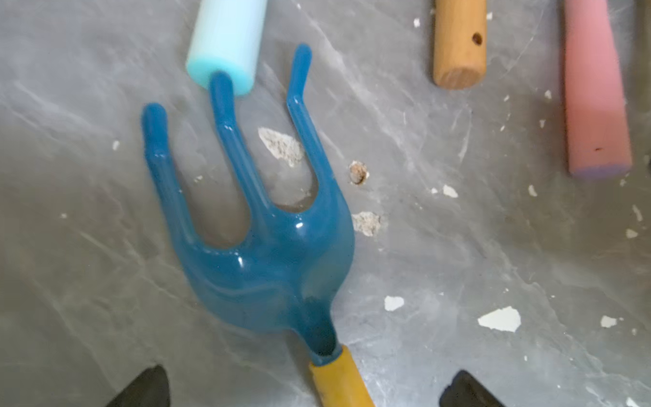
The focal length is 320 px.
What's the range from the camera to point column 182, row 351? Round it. 12 centimetres
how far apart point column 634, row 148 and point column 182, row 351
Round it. 28 centimetres
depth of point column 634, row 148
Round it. 22 centimetres
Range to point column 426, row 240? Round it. 16 centimetres
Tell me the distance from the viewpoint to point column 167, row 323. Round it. 12 centimetres
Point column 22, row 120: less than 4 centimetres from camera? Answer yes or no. no
